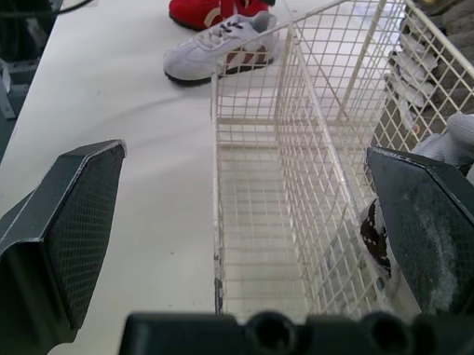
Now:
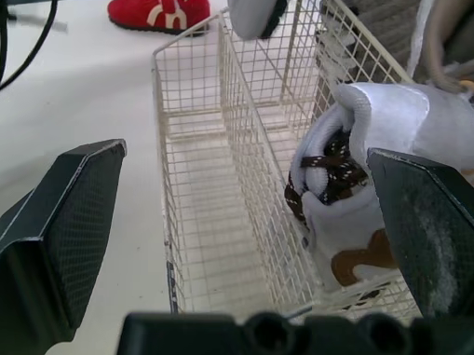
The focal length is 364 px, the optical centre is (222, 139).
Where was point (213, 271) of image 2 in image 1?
[254, 293]
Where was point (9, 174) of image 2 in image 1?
[54, 159]
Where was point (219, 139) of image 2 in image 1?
[269, 152]
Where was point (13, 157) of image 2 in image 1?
[59, 141]
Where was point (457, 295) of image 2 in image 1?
on the gripper
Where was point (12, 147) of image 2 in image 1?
[59, 132]
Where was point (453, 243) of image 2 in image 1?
on the gripper
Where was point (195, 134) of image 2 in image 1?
[245, 144]
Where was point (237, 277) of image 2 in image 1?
[280, 303]
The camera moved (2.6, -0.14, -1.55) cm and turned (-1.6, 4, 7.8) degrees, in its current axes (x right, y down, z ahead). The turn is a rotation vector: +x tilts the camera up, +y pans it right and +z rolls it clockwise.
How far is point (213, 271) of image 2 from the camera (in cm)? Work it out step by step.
Same point in image 1: (254, 293)
Lens distortion: small
Corrected for the turn = (254, 293) rotated by (1.6, -4, -7.8) degrees = (248, 276)
Shift in x = 248 - 213 = 35 px
Pixels from centre = 248 - 222 = 26 px
Depth = (focal length * move right - pixels from centre * move ahead) / shift = (364 * 2.6 - 26 * (-1.55)) / 35 = (946.4 - (-40.3)) / 35 = 986.7 / 35 = 28.2 cm
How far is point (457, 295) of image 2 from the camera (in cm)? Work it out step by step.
Same point in image 1: it moves with the camera, so can't triangulate
Depth ~ 6.6 cm
